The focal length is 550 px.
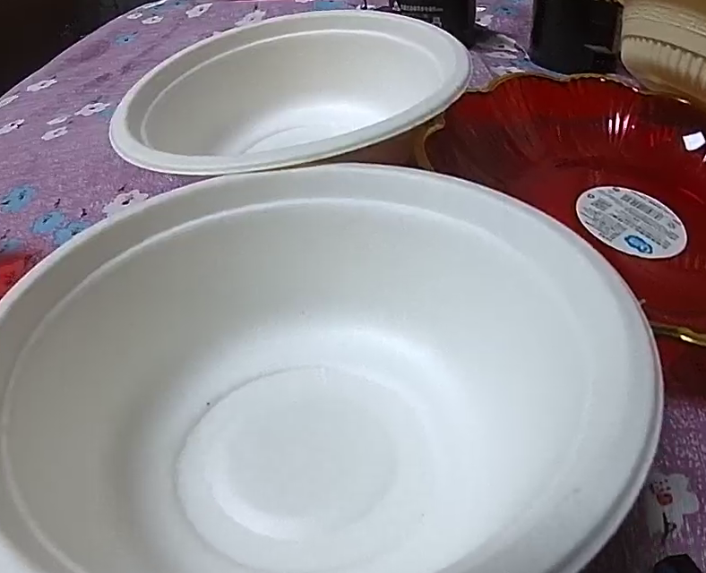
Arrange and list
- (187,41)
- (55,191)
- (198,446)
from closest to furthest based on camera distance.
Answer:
(198,446), (55,191), (187,41)

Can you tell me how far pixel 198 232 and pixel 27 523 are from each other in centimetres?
7.9

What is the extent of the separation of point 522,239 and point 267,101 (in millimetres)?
158

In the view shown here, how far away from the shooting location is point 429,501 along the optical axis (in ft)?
0.350

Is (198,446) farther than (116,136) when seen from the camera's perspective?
No

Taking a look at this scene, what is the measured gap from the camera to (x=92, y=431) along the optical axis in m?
0.114

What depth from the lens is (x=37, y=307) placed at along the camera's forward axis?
116 millimetres

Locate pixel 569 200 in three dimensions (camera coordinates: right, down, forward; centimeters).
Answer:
(7.8, -3.4, 19.1)

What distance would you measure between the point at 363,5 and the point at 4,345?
1.330ft

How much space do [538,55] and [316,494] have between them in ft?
0.917

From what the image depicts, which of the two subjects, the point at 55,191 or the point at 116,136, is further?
the point at 55,191

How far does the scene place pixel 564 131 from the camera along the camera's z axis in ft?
0.686

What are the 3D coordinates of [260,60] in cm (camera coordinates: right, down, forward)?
(-4.2, -10.2, 22.9)

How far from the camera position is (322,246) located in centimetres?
13.6

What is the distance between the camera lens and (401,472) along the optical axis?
0.113 m

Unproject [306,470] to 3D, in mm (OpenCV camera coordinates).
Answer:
(-11, 40, 116)

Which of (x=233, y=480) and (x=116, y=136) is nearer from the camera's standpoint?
(x=233, y=480)

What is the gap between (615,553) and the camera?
0.099 metres

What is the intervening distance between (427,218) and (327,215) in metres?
0.025

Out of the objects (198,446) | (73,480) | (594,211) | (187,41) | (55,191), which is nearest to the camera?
(73,480)

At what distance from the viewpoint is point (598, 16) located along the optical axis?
10.40 inches

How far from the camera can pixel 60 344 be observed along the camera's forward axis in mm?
117

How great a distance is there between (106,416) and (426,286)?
0.267 feet
